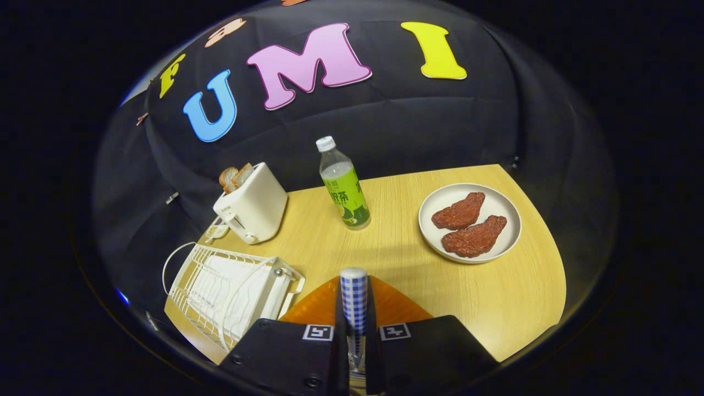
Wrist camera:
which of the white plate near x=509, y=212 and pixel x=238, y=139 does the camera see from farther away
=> I'd go with pixel x=238, y=139.
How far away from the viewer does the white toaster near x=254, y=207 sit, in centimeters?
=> About 36.5 cm from the camera.
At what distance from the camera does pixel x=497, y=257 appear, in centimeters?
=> 19.4 cm, roughly.
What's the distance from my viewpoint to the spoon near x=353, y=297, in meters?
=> Close to 0.088 m.
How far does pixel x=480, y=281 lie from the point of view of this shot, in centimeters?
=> The camera is 19.8 cm from pixel x=480, y=281.
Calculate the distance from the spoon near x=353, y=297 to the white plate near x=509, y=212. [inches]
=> That's roughly 13.1 in.
